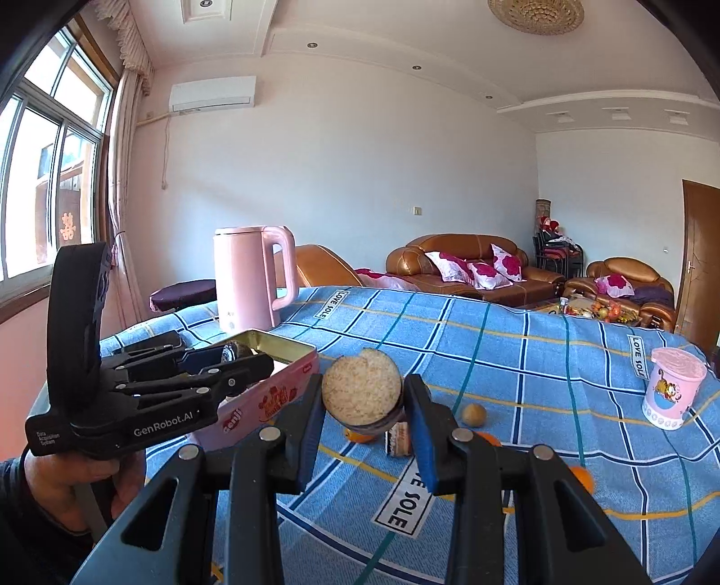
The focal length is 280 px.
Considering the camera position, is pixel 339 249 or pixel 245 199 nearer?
pixel 245 199

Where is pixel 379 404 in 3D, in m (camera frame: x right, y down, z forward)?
(0.006, 0.035, 0.099)

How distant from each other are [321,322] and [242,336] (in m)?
0.176

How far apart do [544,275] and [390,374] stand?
3.602 metres

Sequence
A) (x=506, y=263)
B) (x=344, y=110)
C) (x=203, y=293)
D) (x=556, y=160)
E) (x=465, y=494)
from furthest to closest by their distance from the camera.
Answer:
(x=556, y=160) > (x=506, y=263) > (x=344, y=110) > (x=203, y=293) > (x=465, y=494)

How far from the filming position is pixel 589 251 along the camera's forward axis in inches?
117.88

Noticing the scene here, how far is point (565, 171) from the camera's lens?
3065 millimetres

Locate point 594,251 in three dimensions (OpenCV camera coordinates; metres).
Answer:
(3.376, -0.849, 2.910)

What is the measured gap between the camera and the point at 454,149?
9.299 feet

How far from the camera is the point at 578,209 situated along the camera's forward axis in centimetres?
303.5

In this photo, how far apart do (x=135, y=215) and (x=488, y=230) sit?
4.001m

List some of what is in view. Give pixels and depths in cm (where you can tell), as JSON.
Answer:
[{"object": "tin", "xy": [279, 382], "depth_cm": 29.9}, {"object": "pink cup", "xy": [672, 388]}]

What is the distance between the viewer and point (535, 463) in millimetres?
56

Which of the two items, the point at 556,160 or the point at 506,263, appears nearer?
the point at 506,263

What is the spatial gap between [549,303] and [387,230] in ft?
6.151

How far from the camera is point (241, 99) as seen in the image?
1721 millimetres

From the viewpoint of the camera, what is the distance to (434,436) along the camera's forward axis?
0.074m

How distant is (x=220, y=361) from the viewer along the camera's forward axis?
19.8 centimetres
